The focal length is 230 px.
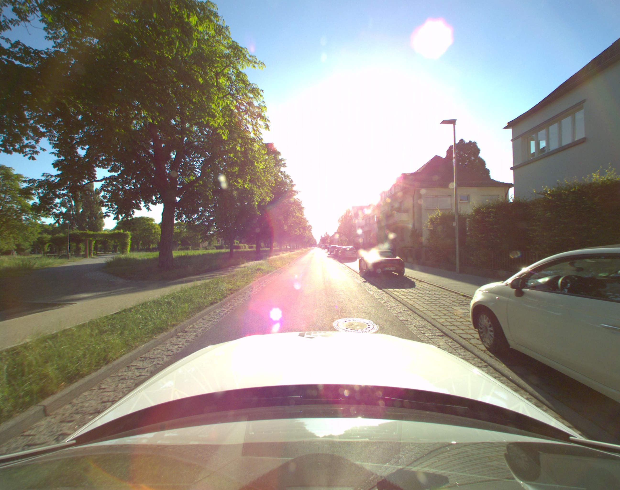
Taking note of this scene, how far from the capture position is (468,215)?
11.8 metres

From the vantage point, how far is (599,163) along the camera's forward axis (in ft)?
25.4

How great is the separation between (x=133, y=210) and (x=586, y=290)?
1722 centimetres

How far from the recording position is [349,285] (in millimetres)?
8898

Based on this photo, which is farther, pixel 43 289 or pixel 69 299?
pixel 43 289

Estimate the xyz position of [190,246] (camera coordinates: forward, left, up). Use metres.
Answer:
(73.48, 39.20, -0.99)

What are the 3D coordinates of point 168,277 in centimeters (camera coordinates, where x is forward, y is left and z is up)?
(1076, 677, -157)

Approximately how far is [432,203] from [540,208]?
18127mm

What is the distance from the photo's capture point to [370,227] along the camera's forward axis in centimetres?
4017

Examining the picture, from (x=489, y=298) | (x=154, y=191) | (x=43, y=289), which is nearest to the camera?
(x=489, y=298)

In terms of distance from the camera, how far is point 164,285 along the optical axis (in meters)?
9.20

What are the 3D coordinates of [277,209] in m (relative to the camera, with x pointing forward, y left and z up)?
(28.97, 4.61, 4.15)

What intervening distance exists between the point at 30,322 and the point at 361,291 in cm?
793

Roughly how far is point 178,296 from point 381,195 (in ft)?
114

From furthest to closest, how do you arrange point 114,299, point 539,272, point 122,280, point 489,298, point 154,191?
point 154,191 > point 122,280 > point 114,299 > point 489,298 > point 539,272

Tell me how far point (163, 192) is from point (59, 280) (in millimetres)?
5703

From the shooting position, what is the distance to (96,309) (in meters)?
5.84

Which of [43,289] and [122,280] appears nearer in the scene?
[43,289]

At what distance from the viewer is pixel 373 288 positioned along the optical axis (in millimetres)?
8193

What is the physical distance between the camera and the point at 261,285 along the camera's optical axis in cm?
956

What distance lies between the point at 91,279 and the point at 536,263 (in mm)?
14598

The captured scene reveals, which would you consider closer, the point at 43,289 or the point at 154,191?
the point at 43,289

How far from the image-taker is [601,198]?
568 centimetres
